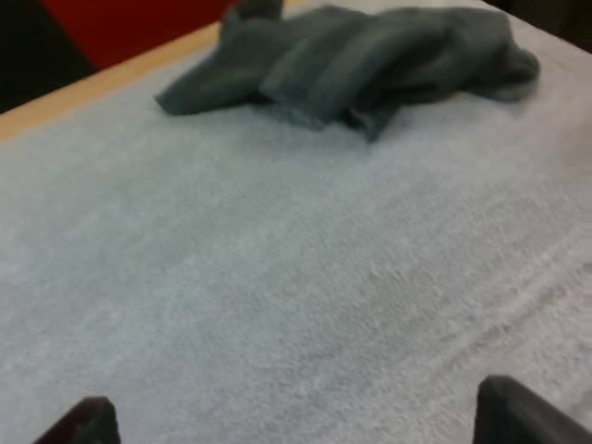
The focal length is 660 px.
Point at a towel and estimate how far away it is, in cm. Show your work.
Location: (353, 59)
Endpoints: (214, 49), (526, 86)
Size in pixels = sqrt((526 - 214)^2 + (86 - 49)^2) = 314 px
Physical size ≈ 28.8 cm
Distance = focal length * physical size / size in pixels = 660 * 28.8 / 314 = 60.5 cm
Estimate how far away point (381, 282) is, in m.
0.464
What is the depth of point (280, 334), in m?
0.436
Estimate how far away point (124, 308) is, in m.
0.458
